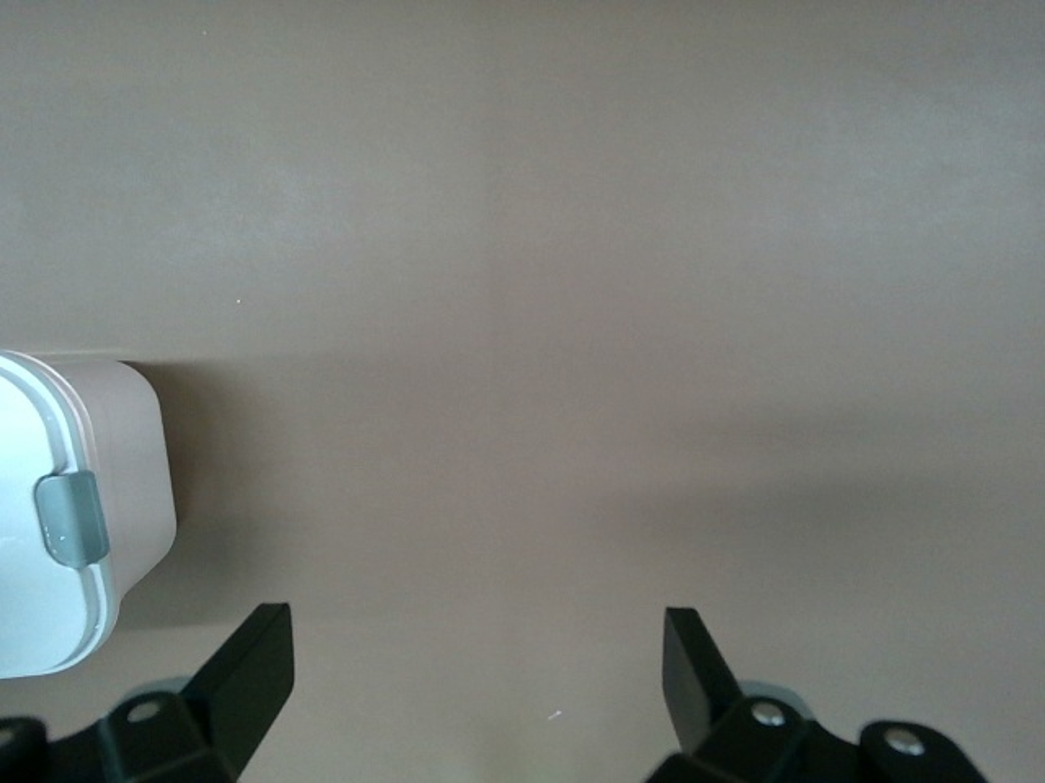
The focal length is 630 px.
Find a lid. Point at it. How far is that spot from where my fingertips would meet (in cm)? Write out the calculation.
Where the fingertips would meet: pixel (485, 623), depth ~ 16.4 cm
Lid: pixel (56, 575), depth ~ 42.0 cm
Forward = object depth - fingertip depth = 42.0 - 16.4 = 25.6 cm
Right of the fingertips ~ -30.5 cm
Down from the fingertips ~ 6.2 cm
Straight-line distance = sqrt(forward**2 + right**2 + down**2) = sqrt(25.6**2 + (-30.5)**2 + 6.2**2) = 40.3 cm
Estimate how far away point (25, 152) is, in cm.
52.9
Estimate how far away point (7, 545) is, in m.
0.416
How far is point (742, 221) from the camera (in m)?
0.538
